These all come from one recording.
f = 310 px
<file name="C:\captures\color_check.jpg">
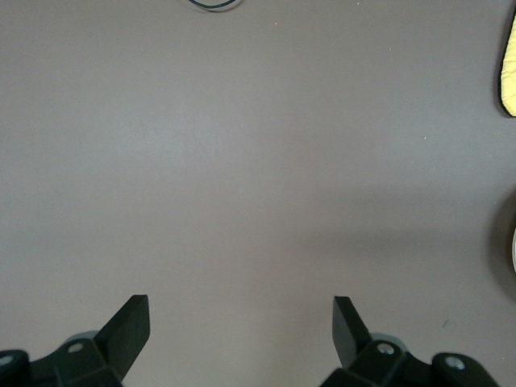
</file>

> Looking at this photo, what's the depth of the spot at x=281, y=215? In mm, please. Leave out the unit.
624
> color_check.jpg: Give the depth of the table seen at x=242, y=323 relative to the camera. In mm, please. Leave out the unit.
654
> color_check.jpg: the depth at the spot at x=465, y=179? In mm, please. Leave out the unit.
601
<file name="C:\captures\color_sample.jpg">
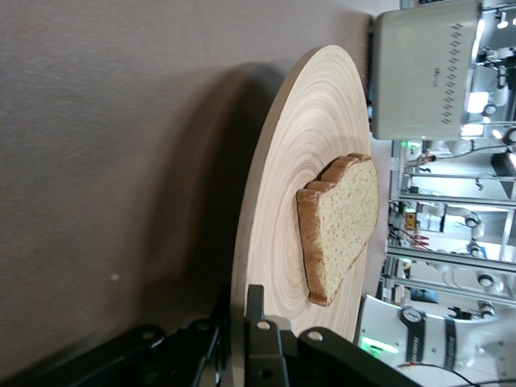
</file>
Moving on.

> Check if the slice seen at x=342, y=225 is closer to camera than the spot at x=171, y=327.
no
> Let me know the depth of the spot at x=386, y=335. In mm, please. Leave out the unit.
637
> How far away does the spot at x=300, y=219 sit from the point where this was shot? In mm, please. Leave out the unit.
245
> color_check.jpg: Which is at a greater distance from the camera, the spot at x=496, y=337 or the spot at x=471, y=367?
spot at x=496, y=337
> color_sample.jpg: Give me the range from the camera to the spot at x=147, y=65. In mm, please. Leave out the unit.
127
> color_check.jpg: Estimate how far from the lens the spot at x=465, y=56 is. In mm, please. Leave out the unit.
577
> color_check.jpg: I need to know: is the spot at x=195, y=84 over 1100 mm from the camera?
no
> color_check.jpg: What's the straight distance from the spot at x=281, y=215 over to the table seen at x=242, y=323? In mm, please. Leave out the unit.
242
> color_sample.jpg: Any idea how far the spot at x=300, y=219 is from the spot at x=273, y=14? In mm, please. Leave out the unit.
153
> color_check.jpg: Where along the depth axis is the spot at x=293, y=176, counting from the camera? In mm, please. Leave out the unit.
615
